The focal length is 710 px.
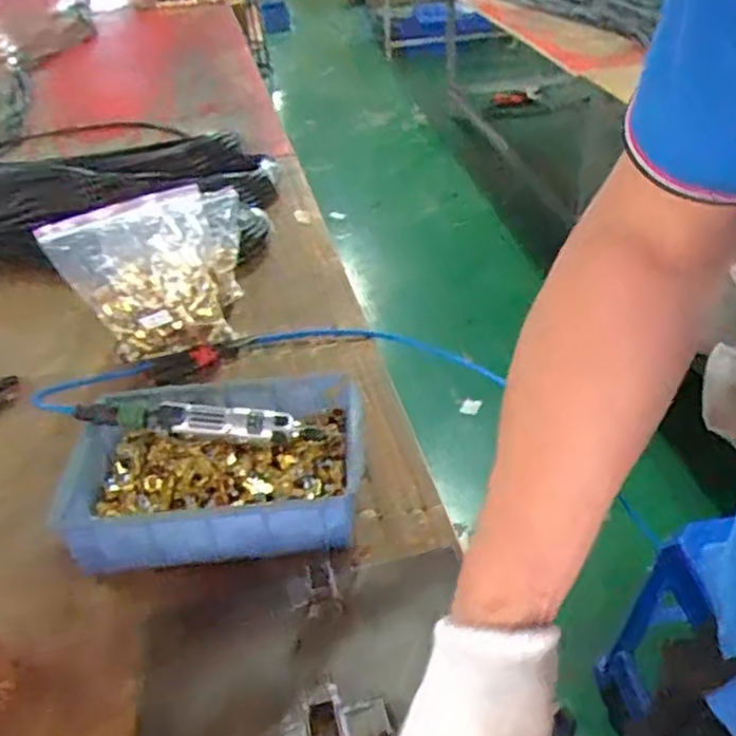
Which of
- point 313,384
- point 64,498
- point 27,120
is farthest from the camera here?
point 27,120

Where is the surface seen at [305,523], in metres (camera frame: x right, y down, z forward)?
(-0.059, 0.148, 0.667)

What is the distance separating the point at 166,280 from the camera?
3.064 feet

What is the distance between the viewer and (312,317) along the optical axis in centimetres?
117.1

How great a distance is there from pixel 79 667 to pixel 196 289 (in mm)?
494

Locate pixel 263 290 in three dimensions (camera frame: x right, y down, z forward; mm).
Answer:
(-164, -120, 1121)

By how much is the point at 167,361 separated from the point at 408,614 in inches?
21.02

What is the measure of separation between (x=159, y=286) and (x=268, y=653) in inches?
20.51

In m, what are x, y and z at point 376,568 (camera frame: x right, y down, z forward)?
(0.008, 0.193, 0.670)

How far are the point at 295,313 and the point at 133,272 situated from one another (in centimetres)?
29.7

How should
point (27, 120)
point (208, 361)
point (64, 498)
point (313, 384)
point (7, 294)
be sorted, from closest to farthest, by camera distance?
point (64, 498), point (313, 384), point (208, 361), point (7, 294), point (27, 120)

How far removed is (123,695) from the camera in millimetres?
578

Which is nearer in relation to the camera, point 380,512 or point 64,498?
point 64,498

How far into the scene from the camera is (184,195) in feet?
2.98

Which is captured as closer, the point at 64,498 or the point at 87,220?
the point at 64,498

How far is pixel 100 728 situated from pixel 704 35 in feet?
2.01

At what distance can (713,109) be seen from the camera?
0.33 m

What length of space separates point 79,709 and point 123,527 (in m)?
0.16

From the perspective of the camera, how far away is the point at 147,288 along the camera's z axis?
933mm

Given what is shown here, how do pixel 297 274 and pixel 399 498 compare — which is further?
pixel 297 274

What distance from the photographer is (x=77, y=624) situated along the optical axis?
0.67 meters

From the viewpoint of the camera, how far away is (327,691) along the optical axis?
56.6 cm

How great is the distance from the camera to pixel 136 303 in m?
0.93
